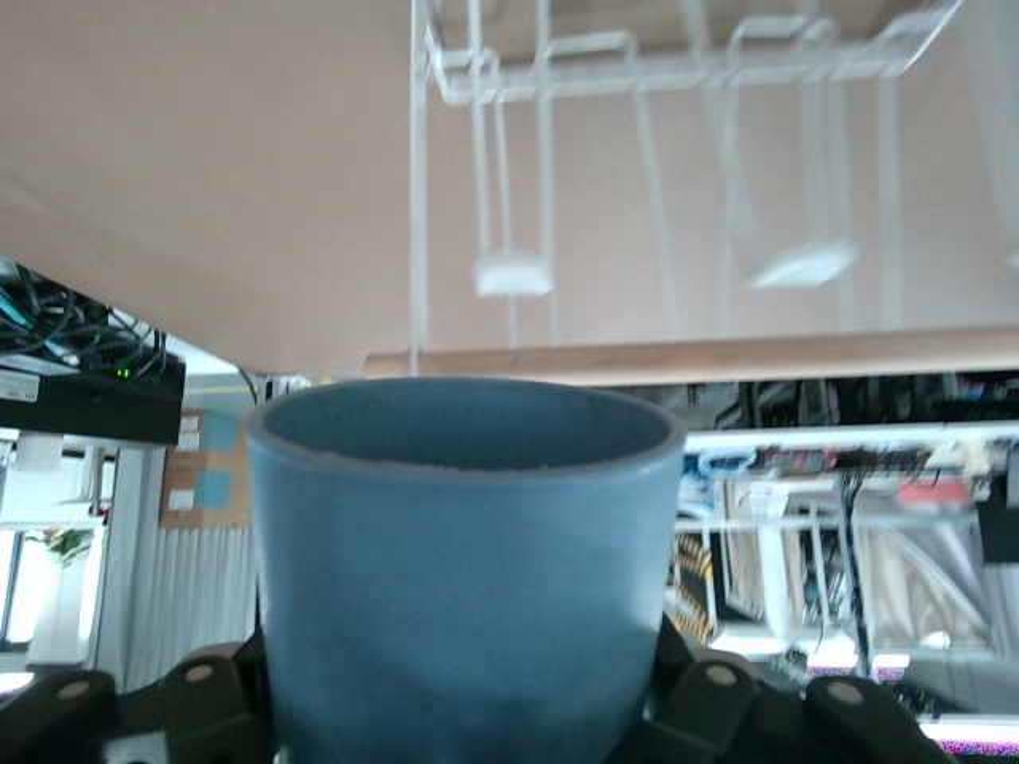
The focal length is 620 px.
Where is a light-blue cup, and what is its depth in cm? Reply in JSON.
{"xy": [465, 534], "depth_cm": 8.4}
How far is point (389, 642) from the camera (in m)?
0.09
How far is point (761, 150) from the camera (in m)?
0.39
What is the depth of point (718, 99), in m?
0.34
